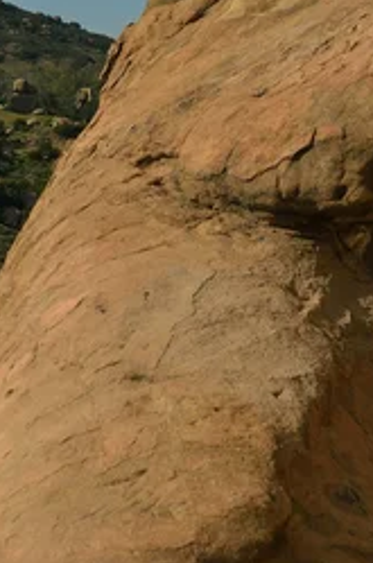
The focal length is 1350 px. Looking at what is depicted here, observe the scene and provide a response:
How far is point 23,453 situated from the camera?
420cm

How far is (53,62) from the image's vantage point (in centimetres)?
7970

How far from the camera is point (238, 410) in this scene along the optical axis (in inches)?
162

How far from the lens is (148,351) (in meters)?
4.42

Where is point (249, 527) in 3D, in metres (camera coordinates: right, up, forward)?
(0.18, -0.70, 3.77)

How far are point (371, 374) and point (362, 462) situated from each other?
399 millimetres

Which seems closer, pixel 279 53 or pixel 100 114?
pixel 279 53

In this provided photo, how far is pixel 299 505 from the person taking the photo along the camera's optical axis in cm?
400

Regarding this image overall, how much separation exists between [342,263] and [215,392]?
1013 mm

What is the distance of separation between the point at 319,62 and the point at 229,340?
1285 mm

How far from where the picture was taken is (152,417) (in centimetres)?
412

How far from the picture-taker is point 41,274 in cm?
546

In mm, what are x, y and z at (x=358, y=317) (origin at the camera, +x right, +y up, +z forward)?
(609, -128, 4761)

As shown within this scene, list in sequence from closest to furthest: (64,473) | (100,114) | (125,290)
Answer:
(64,473), (125,290), (100,114)

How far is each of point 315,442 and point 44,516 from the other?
2.92 ft

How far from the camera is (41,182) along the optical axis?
46.8 m

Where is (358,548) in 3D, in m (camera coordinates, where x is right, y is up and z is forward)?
(0.52, -0.81, 4.04)

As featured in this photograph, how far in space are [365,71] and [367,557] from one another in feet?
6.01

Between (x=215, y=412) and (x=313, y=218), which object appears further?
(x=313, y=218)

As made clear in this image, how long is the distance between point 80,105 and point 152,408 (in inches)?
2201

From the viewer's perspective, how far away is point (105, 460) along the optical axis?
3991mm

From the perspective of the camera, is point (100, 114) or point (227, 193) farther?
point (100, 114)

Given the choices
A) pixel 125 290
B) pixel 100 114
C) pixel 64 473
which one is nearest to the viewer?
pixel 64 473
